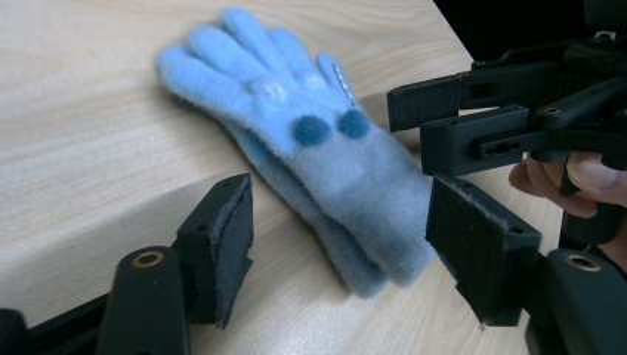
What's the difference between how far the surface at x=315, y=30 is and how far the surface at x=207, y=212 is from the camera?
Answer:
About 129 millimetres further away.
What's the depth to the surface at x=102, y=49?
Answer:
Its depth is about 112 millimetres.
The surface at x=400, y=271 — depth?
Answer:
About 119 millimetres.
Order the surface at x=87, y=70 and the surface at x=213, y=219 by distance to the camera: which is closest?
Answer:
Should be the surface at x=213, y=219.
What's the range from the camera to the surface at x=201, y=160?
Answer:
117 millimetres or so.
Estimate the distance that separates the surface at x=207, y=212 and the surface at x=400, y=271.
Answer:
Around 78 millimetres, point to point.
